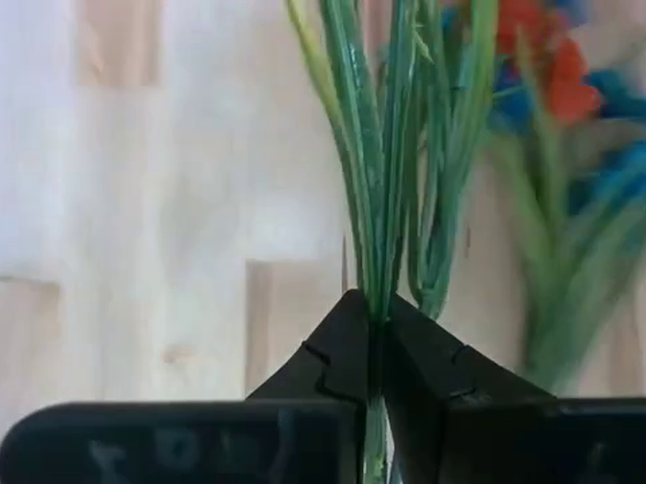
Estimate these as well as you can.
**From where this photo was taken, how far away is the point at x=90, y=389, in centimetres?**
Close to 20.9 centimetres.

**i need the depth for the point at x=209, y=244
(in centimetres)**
20.3 centimetres.

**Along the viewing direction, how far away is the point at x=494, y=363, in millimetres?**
Depth: 68 millimetres.

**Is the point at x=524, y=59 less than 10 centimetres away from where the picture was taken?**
No.

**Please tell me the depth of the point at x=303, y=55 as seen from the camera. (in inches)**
Around 7.8 inches.

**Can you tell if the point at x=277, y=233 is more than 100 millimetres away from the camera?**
Yes.

